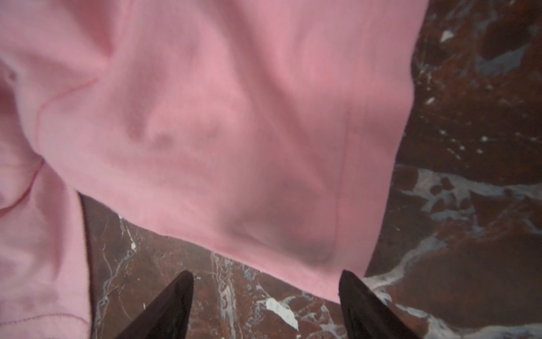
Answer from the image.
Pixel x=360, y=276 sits 4 in from the camera.
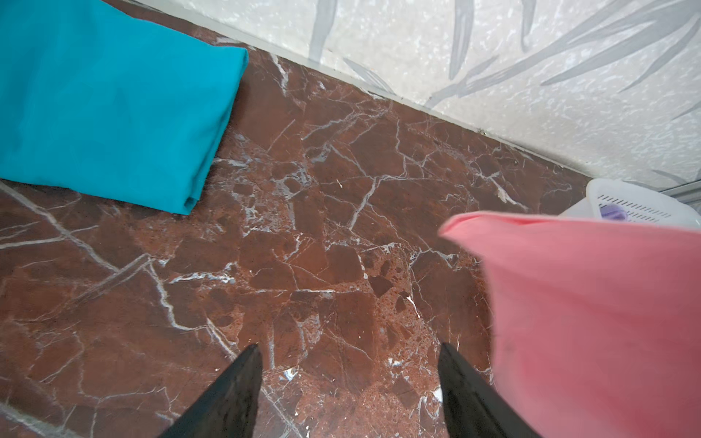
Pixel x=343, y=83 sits 14 in from the camera.
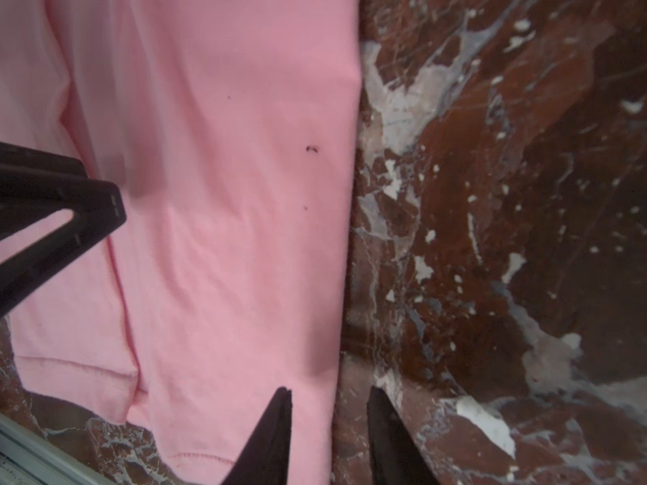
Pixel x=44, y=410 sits 9 in from the camera.
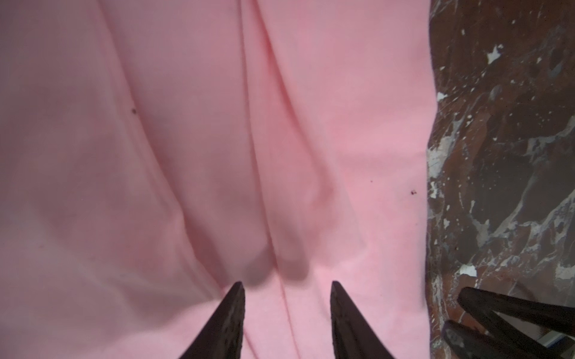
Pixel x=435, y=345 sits 7 in from the camera.
